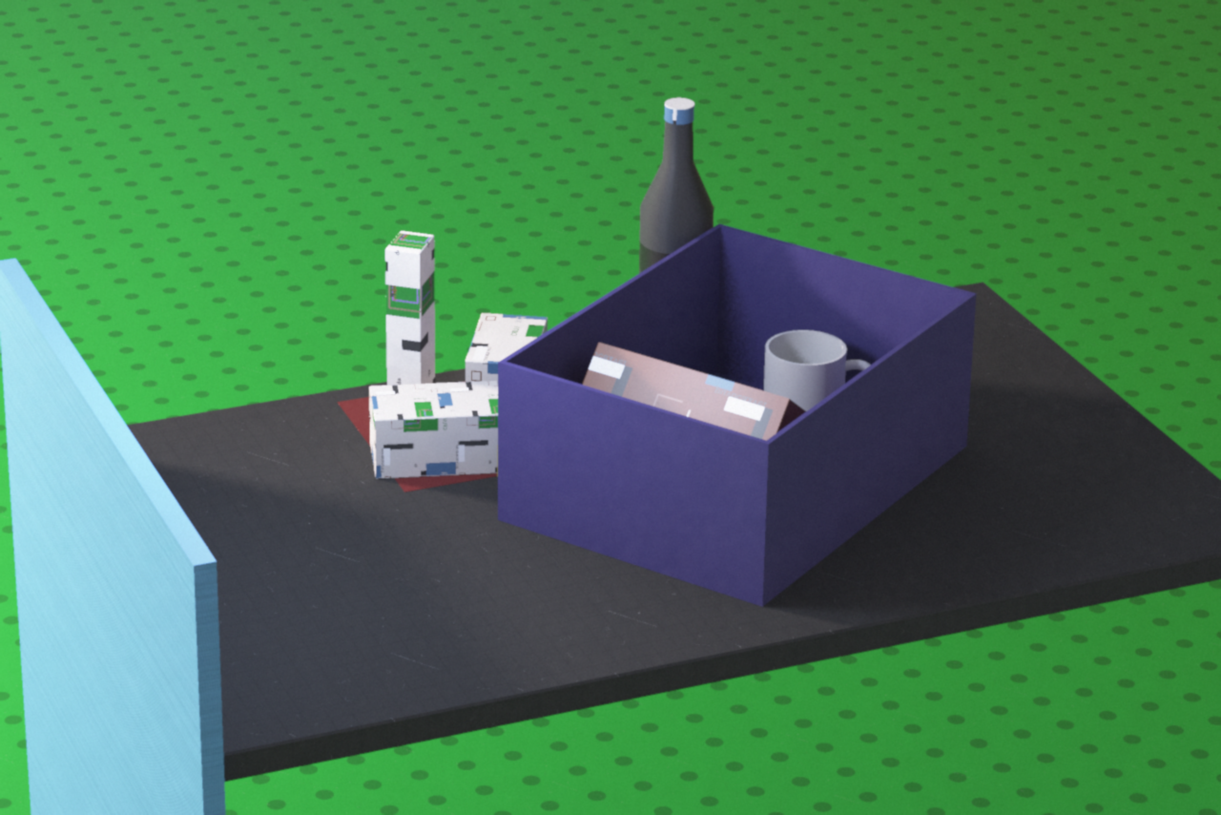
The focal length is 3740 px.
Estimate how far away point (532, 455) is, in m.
3.579
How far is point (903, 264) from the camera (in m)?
5.782
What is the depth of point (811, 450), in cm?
349.3
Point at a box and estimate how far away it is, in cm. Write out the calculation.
Pixel: (410, 309)
Edge pixels: (410, 233), (410, 384)
Span in the image = 384 - 233 = 151 px
Real span ~ 15.5 cm
Distance = focal length * real span / span in the image = 3740 * 15.5 / 151 = 383.9 cm
